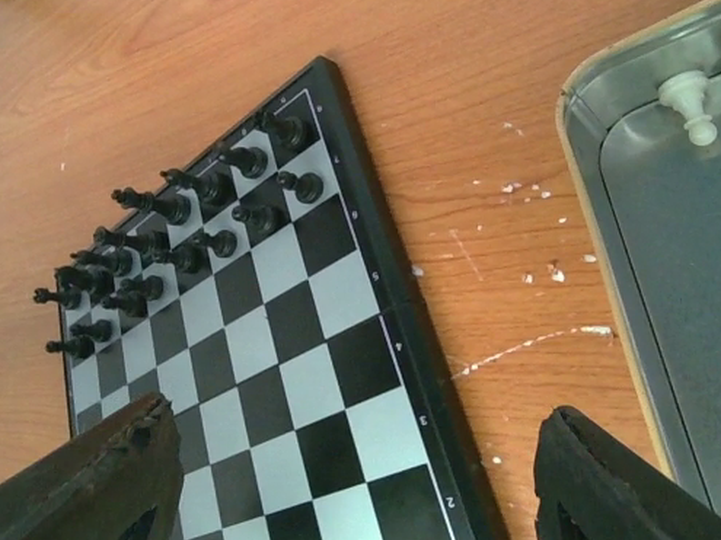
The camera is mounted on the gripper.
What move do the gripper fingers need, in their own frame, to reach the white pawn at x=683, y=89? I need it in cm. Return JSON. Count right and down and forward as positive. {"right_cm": 10.7, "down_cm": -2.8, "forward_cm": 12.2}
